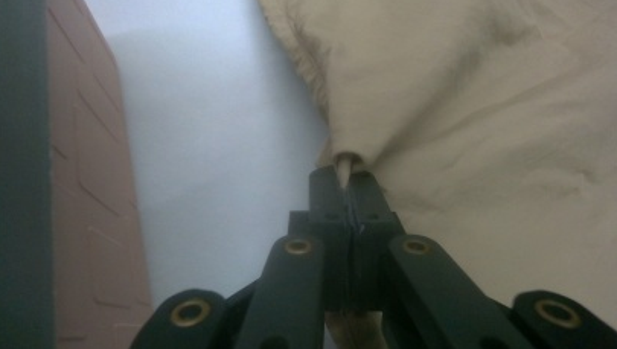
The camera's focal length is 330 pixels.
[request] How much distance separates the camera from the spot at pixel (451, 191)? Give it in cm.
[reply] ~14.1 cm
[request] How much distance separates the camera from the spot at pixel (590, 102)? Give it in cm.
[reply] ~17.1 cm
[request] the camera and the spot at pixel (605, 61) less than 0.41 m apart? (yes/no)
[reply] Yes
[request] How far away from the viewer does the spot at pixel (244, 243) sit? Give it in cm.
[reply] ~14.1 cm
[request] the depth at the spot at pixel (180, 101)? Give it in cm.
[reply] ~16.5 cm
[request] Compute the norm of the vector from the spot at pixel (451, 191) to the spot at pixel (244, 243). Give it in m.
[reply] ~0.091 m
